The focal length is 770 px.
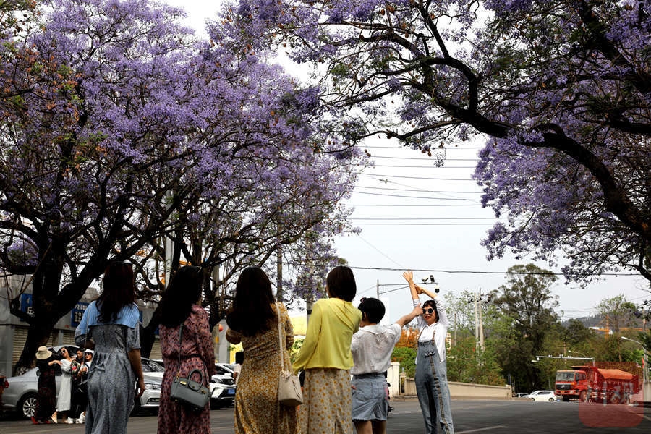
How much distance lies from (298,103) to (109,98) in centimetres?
736

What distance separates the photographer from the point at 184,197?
20.9 meters

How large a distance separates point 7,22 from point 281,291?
15.7m

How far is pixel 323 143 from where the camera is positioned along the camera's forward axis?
563 inches

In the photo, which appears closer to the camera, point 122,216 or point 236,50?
point 236,50

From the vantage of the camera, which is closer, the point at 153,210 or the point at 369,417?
the point at 369,417

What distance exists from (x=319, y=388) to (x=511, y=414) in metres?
13.3

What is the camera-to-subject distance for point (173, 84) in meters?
18.8

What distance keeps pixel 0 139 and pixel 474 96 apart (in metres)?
12.0

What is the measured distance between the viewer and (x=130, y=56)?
19625mm

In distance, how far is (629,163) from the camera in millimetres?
17641

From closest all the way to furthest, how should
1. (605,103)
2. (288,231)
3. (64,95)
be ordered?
(605,103), (64,95), (288,231)

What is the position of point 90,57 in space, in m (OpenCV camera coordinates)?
(-5.77, -3.92, 18.86)

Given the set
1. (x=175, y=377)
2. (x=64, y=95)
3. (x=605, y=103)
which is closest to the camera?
(x=175, y=377)

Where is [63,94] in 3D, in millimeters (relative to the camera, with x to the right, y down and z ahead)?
(-5890, -2754, 17234)

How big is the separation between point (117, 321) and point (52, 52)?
13510 mm

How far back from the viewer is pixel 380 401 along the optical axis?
7.21 metres

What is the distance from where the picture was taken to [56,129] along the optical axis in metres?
17.4

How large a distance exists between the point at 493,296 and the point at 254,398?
7318 cm

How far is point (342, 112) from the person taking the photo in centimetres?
1348

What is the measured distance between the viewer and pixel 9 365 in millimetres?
25047

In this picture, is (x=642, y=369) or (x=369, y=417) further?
(x=642, y=369)

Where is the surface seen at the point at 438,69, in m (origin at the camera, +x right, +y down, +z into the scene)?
(1.99, -2.60, 13.48)
